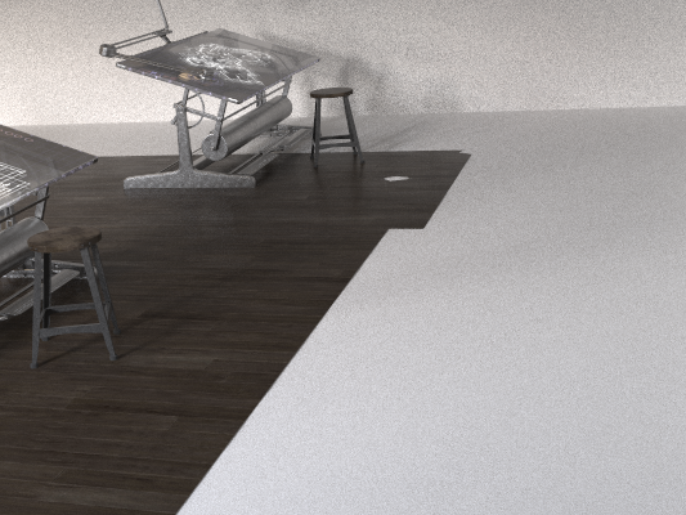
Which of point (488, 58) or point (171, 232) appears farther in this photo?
point (488, 58)

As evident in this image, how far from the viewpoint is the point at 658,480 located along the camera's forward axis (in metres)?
3.63

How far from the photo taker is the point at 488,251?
19.6 feet

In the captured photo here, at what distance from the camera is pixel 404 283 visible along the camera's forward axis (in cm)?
556

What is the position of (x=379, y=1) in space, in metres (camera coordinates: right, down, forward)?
(0.32, -2.21, 9.76)

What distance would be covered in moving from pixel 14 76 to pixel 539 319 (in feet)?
24.2

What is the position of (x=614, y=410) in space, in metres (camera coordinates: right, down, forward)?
(0.93, 0.52, 4.12)

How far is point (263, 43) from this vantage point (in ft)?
30.4

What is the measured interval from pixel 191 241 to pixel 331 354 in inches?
78.9

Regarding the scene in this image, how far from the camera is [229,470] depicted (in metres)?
3.83

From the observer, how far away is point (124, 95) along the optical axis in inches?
418

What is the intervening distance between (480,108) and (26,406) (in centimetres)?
622

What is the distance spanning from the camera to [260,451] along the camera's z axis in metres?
3.96

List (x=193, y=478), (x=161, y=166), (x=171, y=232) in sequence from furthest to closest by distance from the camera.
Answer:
1. (x=161, y=166)
2. (x=171, y=232)
3. (x=193, y=478)

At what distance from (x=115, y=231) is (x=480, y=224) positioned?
7.15 feet

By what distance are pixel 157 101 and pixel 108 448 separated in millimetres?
6922

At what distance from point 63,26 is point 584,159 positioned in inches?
208

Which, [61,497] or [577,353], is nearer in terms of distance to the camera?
[61,497]

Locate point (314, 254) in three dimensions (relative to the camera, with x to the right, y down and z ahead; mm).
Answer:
(-154, -19, 6127)

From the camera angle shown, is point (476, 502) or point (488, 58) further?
point (488, 58)

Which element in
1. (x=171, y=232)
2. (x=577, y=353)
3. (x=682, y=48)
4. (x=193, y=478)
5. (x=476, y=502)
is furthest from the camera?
(x=682, y=48)

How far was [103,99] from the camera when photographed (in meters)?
10.7

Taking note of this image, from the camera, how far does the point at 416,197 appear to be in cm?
714
